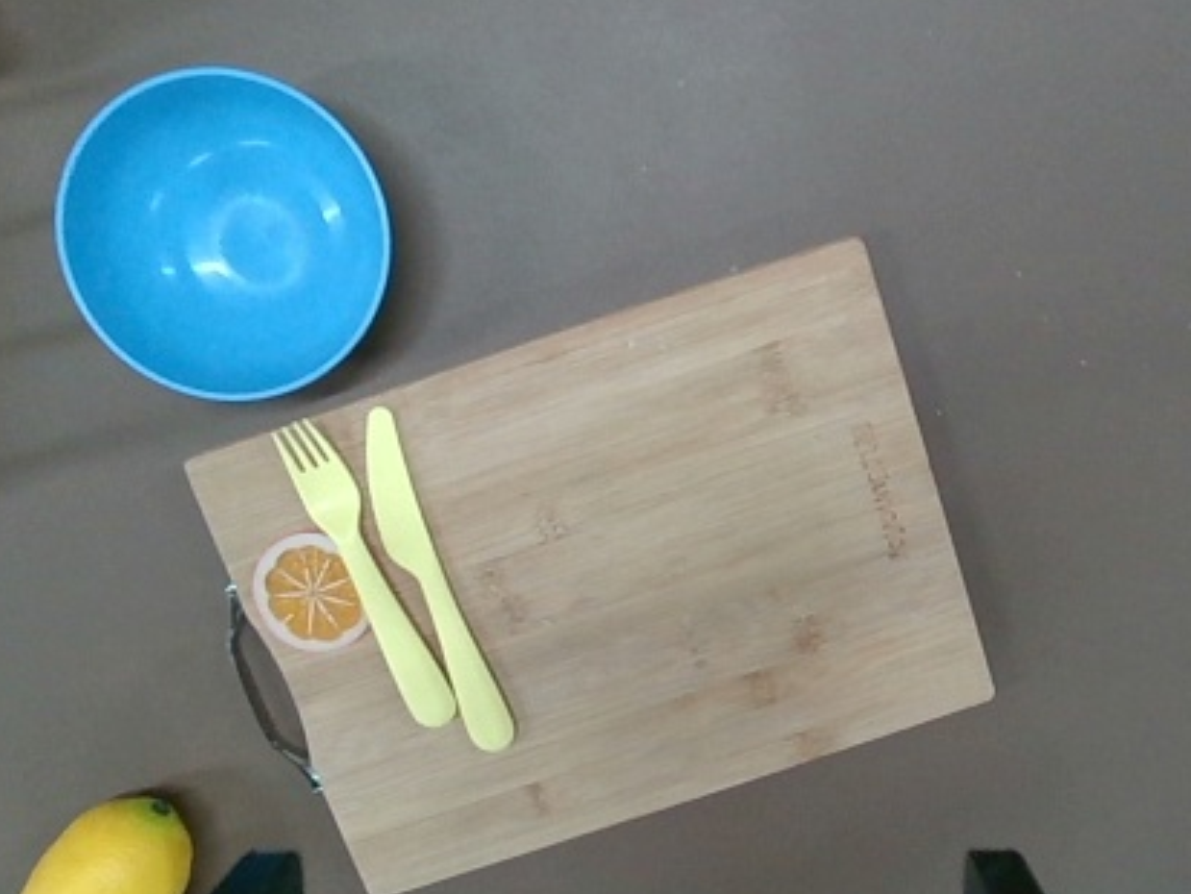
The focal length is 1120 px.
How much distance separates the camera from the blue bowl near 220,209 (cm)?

Around 49.1 centimetres.

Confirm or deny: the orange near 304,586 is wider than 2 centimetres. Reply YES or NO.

YES

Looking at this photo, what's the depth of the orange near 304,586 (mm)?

Roughly 521 millimetres.

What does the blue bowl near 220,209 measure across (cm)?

13.5 centimetres or so.

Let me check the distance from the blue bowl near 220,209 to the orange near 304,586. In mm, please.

175 millimetres

